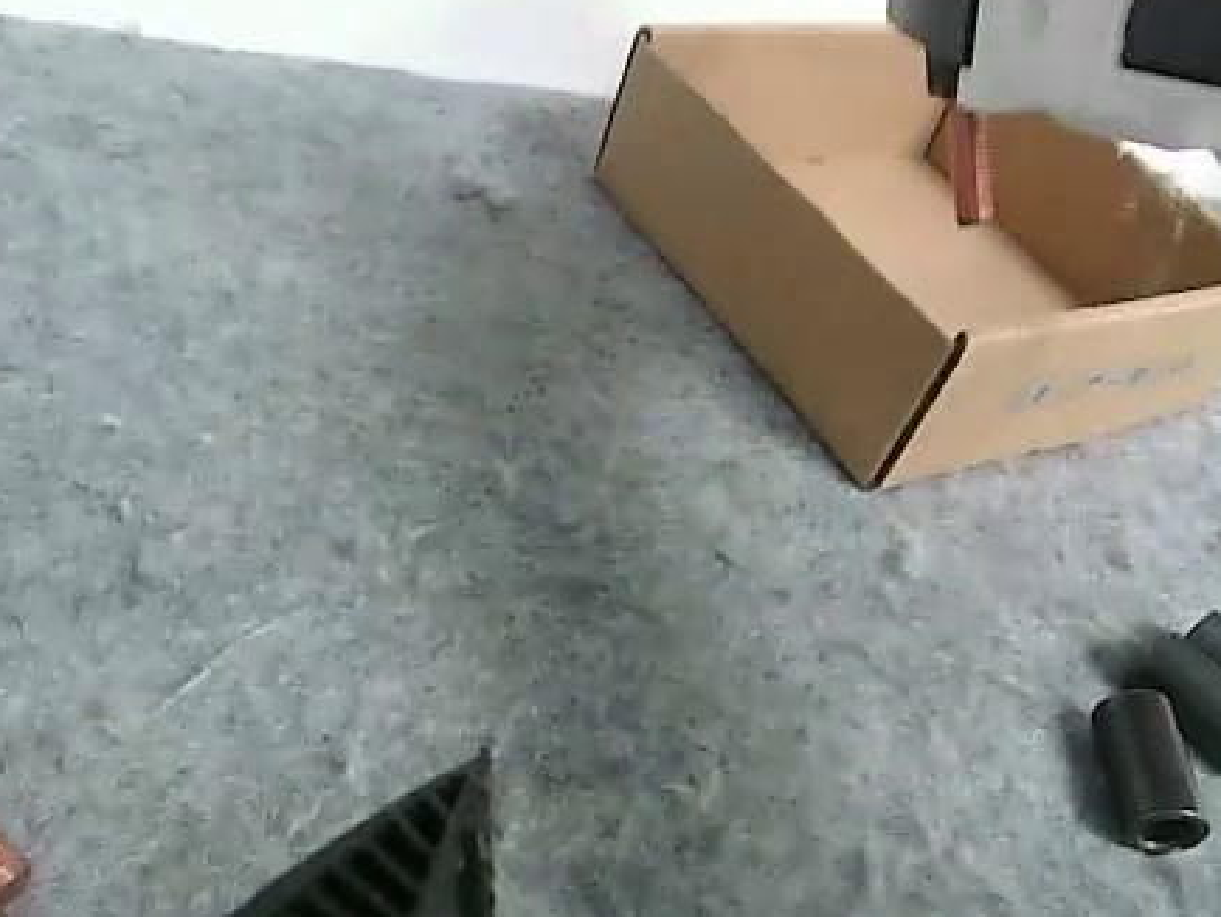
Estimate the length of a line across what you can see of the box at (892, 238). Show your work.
Physical size ≈ 19.3 cm
Endpoints: (634, 43), (1136, 423)
Apparent size = √((1136 − 634)² + (423 − 43)²) = 630 px
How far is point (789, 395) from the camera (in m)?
0.36
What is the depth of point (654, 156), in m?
0.39
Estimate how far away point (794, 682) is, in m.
0.29
